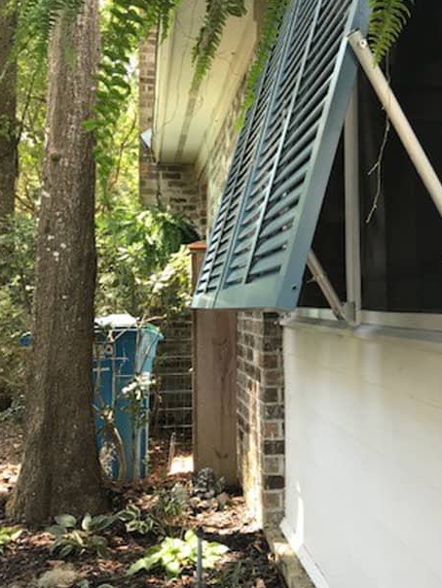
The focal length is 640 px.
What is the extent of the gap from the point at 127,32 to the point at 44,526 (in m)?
4.05

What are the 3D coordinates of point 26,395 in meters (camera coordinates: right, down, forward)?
(-1.33, 0.69, 4.58)

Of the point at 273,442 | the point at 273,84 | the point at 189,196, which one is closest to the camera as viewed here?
the point at 273,84

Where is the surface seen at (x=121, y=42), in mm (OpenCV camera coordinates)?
(-134, -340, 858)

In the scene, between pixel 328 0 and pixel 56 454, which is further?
pixel 56 454

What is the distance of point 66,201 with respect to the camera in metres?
4.45

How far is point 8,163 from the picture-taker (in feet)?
27.5

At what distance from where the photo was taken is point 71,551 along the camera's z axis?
12.8 feet

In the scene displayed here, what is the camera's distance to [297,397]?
11.7ft

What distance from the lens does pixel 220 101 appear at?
5.84m

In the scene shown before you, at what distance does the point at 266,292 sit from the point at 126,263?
410 cm

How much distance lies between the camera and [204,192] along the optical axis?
25.9ft

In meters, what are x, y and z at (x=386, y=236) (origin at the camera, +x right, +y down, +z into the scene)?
(0.55, -0.19, 2.08)

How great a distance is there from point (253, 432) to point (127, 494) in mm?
1177

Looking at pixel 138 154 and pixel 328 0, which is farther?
pixel 138 154

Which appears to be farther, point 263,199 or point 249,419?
point 249,419

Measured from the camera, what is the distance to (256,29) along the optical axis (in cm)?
406

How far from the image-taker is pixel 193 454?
16.7 feet

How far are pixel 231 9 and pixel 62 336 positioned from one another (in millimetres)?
3717

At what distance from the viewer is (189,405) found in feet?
20.9

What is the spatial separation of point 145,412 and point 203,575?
1.79 meters

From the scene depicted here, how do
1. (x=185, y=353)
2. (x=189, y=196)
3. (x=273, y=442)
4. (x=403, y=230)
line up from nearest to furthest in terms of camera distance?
1. (x=403, y=230)
2. (x=273, y=442)
3. (x=185, y=353)
4. (x=189, y=196)

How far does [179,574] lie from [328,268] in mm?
1920
